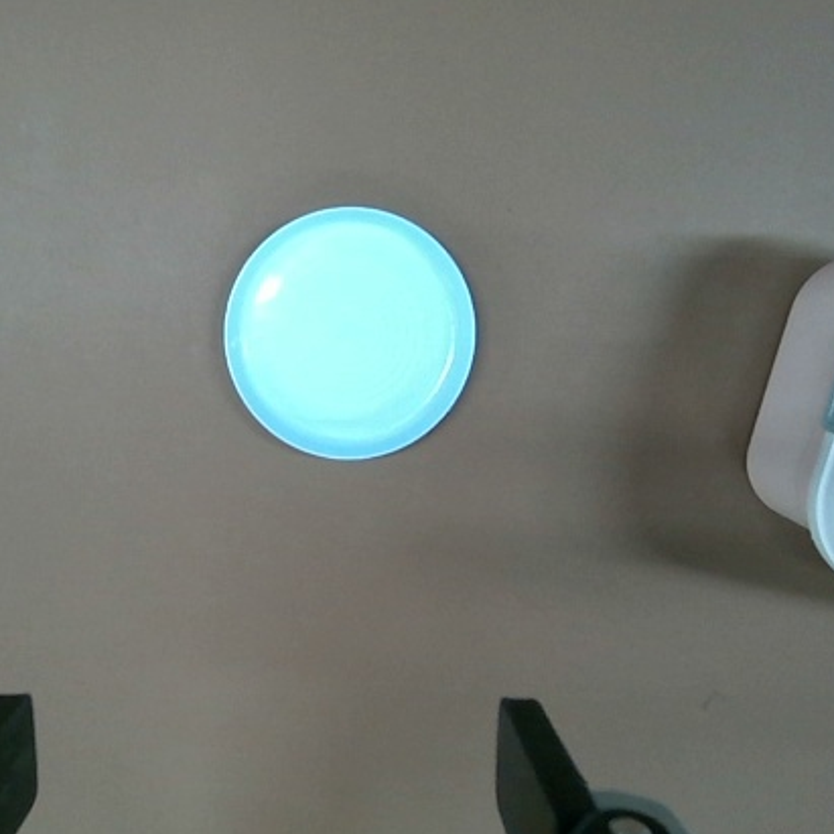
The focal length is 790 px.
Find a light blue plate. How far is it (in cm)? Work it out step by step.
Location: (352, 315)
Edge pixels: (350, 207), (350, 459)
Size in pixels = 459 - 207 = 252 px
Actual size: about 18.7 cm
Distance from the camera = focal length * actual size / size in pixels = 790 * 18.7 / 252 = 58.6 cm
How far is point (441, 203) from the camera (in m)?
0.586
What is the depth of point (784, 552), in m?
0.615
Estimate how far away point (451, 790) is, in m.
0.654
